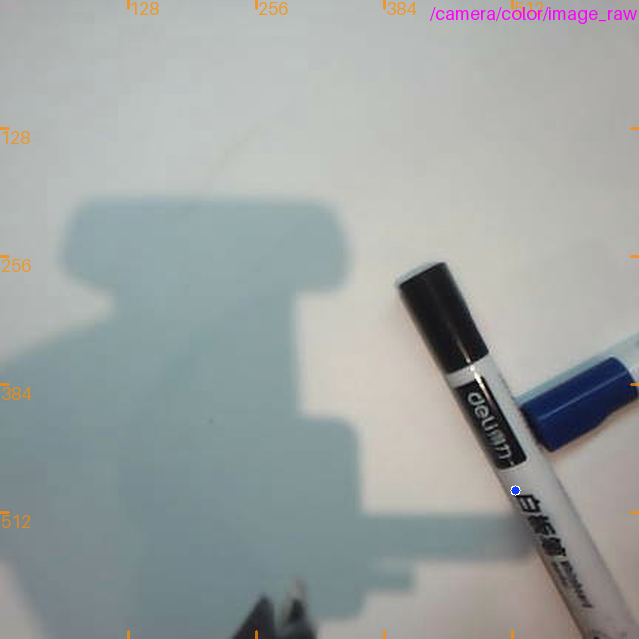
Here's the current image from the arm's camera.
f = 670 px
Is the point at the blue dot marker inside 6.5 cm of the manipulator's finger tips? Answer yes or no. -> no
